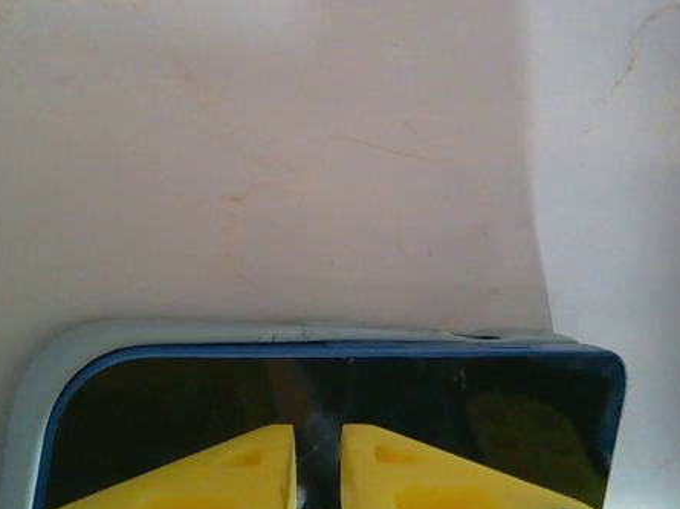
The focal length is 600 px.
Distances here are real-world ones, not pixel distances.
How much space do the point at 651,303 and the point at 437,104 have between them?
12.9 cm

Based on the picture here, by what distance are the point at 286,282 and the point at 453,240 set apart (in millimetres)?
49

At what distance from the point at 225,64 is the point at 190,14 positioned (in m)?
0.01

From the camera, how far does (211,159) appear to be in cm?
10.4

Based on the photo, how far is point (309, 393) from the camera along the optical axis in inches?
4.64

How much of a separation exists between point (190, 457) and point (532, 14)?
0.447 ft

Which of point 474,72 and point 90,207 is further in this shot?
point 474,72

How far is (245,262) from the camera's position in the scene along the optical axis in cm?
11.1

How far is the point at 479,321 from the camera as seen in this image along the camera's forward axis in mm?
156

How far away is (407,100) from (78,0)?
70mm

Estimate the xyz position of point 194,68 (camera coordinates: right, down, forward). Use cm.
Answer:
(-2.5, -3.2, 9.9)

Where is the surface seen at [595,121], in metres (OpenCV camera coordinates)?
(0.076, -0.040, 0.180)

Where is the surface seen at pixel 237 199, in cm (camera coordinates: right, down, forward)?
(-1.9, -1.0, 10.8)

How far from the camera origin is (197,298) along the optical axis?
4.15 inches

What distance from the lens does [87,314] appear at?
94 mm

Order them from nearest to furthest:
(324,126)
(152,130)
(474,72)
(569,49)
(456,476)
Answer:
1. (456,476)
2. (152,130)
3. (324,126)
4. (474,72)
5. (569,49)

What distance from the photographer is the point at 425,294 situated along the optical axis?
0.14m

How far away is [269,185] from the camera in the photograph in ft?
0.37

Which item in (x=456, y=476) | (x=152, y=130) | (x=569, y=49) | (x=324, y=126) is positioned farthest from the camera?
(x=569, y=49)

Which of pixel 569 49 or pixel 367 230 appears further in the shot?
pixel 569 49

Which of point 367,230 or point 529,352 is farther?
point 529,352

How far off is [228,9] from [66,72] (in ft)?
0.10

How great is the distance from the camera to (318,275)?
0.399ft
